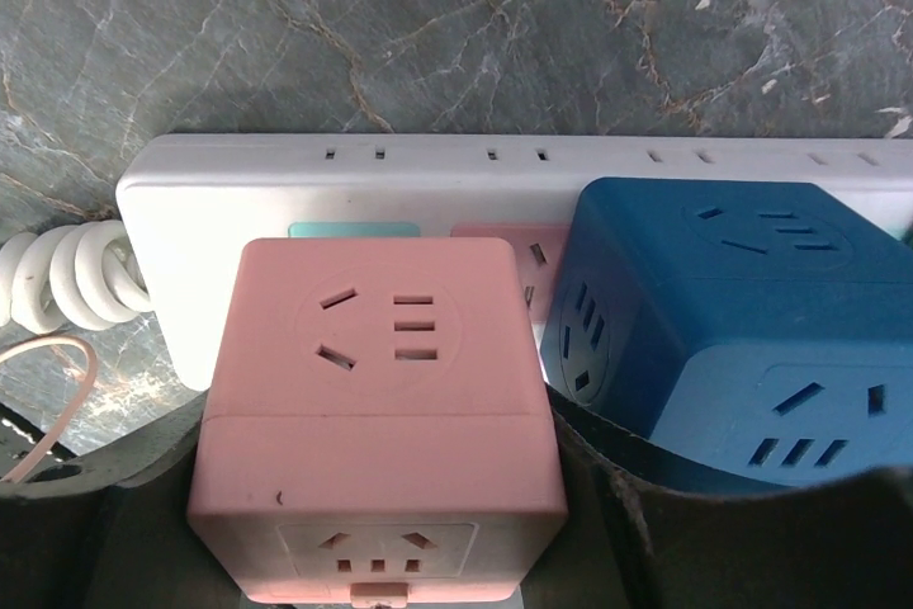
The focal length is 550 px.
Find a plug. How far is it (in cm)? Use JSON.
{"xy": [379, 489], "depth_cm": 8.2}
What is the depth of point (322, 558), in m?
0.095
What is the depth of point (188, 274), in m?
0.150
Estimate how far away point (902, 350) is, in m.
0.087
